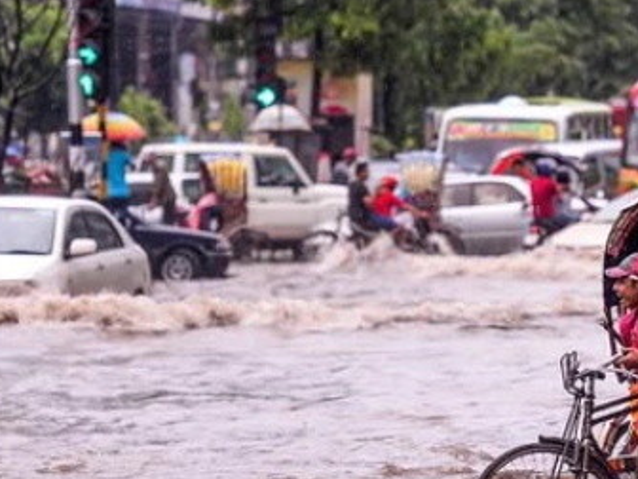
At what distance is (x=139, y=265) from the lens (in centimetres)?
2825

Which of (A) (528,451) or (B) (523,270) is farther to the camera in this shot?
(B) (523,270)

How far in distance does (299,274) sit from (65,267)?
11.4 m

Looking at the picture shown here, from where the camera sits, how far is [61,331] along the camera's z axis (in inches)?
997

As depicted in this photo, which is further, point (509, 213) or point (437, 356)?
point (509, 213)

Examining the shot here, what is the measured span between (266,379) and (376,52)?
90.2 feet

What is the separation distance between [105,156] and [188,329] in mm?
6335

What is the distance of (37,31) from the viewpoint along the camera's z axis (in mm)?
67040

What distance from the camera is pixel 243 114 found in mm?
74349

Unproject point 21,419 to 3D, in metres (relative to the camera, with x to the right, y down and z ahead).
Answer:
(-1.94, 1.17, 20.55)

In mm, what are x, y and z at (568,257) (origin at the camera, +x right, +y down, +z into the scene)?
(2896, 209, 36242)

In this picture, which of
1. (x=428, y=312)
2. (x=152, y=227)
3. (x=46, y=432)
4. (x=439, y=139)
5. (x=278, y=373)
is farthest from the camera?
(x=439, y=139)

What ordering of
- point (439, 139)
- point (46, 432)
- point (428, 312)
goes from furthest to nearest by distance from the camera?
point (439, 139) → point (428, 312) → point (46, 432)

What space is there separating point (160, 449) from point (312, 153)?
3033cm

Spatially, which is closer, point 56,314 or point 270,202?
point 56,314

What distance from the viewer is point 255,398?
71.9 ft

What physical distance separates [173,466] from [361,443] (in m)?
1.81

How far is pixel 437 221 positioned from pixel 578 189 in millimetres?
7587

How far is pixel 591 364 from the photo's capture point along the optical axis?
2432 cm

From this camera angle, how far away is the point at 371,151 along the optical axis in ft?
211

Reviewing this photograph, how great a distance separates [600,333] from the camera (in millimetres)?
27233

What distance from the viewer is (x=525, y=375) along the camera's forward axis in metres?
23.3

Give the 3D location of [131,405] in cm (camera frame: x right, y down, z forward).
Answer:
(-127, 113, 2134)
